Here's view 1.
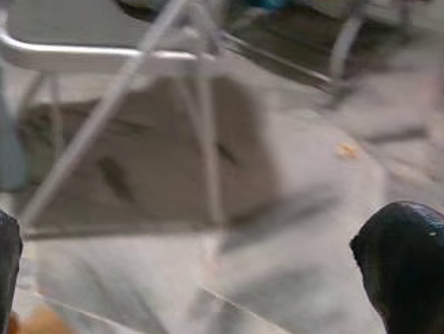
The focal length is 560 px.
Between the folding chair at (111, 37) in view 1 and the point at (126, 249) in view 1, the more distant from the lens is the point at (126, 249) in view 1.
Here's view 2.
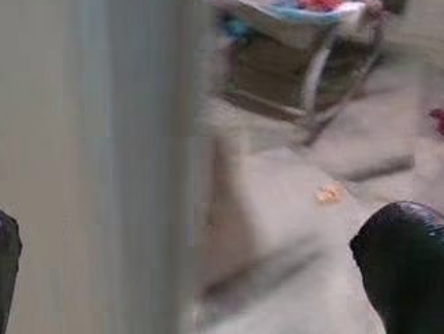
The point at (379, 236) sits 0.101 meters from the camera.
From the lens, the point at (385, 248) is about 0.098 meters away.
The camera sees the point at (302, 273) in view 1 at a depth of 1.117 meters.
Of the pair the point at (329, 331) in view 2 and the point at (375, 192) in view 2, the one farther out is the point at (375, 192) in view 2.
